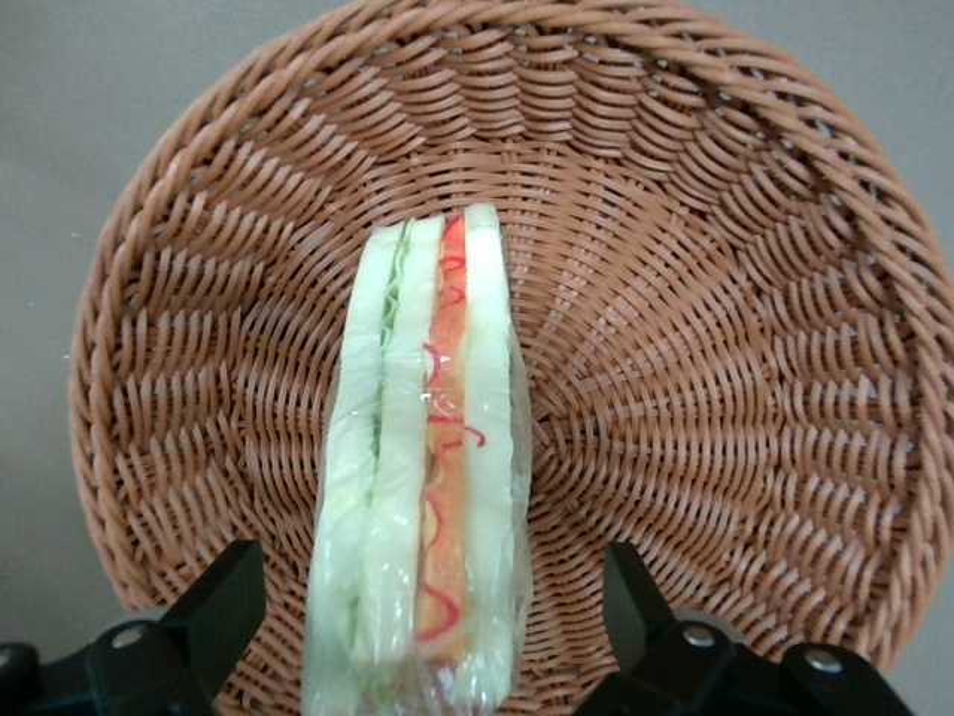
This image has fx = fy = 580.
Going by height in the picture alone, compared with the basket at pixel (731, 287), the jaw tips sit lower.
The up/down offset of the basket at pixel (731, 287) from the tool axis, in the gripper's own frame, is 7 cm up.
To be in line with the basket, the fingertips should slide 10 cm to the right.
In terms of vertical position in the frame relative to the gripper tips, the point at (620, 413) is further up.
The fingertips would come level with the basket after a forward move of 6 cm.
